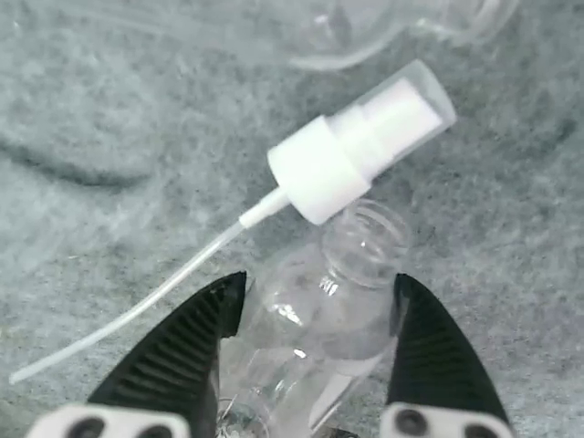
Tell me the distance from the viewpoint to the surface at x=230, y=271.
around 14.0 cm
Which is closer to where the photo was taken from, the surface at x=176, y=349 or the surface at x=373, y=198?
the surface at x=176, y=349
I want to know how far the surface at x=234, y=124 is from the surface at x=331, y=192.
around 3.4 cm
